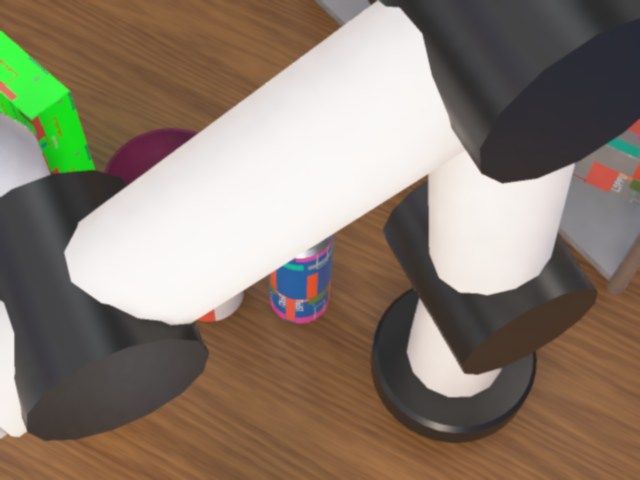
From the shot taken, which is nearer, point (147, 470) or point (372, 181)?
point (372, 181)

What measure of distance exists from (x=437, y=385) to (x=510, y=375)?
6.6 centimetres

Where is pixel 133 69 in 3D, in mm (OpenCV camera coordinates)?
(-186, -170, 1032)

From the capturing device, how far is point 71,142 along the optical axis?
859 mm

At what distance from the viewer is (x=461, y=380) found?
2.652 feet

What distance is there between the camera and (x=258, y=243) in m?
0.50

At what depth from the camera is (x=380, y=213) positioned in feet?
3.15

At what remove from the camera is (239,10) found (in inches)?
42.16

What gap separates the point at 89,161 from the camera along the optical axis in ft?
2.95

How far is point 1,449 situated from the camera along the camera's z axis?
84.8cm

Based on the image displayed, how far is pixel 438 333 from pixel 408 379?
104 millimetres

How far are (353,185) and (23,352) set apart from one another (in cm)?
19.7

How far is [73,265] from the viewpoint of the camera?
53.8 cm

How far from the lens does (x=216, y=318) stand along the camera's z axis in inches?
35.27

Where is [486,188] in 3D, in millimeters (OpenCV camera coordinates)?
(86, -26, 531)

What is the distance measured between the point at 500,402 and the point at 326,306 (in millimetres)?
173

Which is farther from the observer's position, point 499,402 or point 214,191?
point 499,402

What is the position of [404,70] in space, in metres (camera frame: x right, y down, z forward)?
(0.036, -0.073, 0.442)

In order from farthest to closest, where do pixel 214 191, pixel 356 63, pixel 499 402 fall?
1. pixel 499 402
2. pixel 214 191
3. pixel 356 63

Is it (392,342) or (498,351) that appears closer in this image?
(498,351)

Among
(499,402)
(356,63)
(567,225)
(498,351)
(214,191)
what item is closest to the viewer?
(356,63)

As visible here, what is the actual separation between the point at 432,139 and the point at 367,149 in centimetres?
2.9

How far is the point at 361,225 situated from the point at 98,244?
0.45 meters
